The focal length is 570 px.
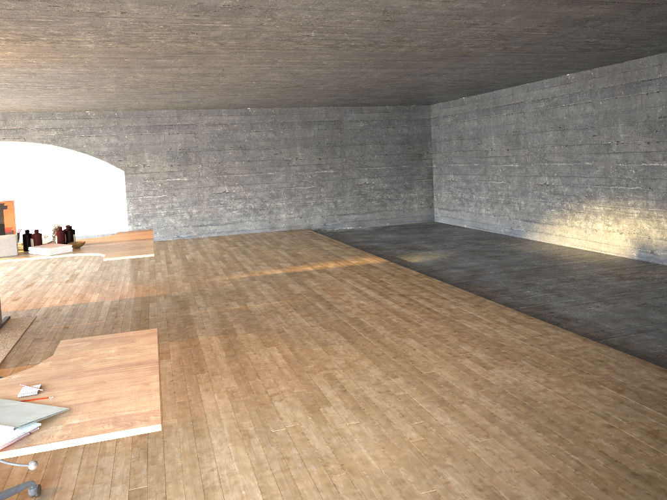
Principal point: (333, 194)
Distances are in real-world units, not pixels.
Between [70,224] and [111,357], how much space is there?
979 centimetres

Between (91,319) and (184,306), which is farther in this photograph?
(184,306)

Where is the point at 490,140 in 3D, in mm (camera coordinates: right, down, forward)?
(2902, -982, 10605)

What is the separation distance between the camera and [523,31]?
5309 millimetres

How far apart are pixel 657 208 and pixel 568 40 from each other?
9.02 ft

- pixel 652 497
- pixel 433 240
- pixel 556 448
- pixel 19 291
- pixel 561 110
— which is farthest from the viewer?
pixel 433 240

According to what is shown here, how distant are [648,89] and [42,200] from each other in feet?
33.4

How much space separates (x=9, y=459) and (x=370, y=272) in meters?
4.75

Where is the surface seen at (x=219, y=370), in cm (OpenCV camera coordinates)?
(-79, 122, 397)

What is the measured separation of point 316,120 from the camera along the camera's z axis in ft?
39.3

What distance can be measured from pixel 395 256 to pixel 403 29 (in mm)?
4337

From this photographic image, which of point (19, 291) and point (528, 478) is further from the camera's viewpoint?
point (19, 291)

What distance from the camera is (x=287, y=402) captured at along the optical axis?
3401 mm

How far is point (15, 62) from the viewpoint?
5638 millimetres

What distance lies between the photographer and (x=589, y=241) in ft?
27.4

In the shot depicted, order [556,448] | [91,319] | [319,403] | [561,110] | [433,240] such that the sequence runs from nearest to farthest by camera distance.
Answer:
1. [556,448]
2. [319,403]
3. [91,319]
4. [561,110]
5. [433,240]

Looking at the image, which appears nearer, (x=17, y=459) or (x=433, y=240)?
(x=17, y=459)

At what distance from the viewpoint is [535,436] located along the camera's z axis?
2.85 meters

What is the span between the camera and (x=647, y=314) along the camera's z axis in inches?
200

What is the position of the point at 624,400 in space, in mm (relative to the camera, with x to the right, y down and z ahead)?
(1623, 1154, 3209)

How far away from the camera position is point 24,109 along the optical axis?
388 inches

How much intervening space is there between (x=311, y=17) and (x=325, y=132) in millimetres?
7633

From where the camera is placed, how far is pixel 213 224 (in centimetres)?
1144
